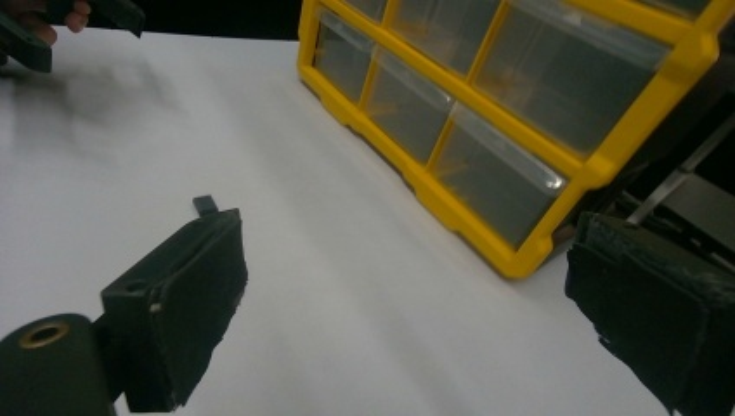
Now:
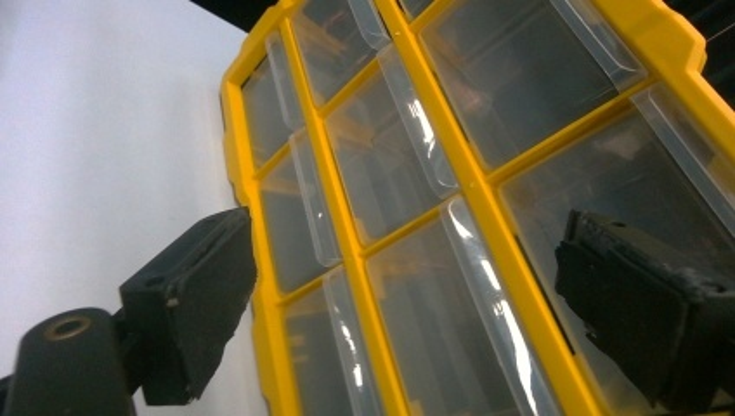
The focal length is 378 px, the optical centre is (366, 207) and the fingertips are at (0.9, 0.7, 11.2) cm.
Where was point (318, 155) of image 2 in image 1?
[400, 52]
